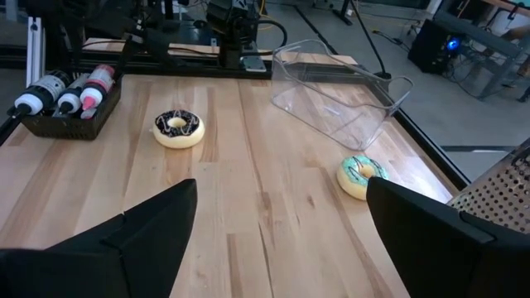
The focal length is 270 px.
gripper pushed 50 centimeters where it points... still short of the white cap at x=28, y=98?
no
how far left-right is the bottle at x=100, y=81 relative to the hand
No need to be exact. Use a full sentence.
Measured sideways from the fingers, the position of the bottle at x=100, y=81 is 0.28 meters left.
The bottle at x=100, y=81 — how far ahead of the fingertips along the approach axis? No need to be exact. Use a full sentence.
The forward offset of the bottle at x=100, y=81 from the gripper's fingertips along the approach axis is 0.35 meters.
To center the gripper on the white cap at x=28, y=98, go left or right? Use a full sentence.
Relative to the end effector, the white cap at x=28, y=98 falls on the left.
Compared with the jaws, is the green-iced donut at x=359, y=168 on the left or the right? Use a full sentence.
Relative to my fingers, the green-iced donut at x=359, y=168 is on my right.
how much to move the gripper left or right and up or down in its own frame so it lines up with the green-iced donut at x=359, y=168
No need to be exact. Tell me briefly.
Move the gripper 0.14 meters right and 0.12 meters down.
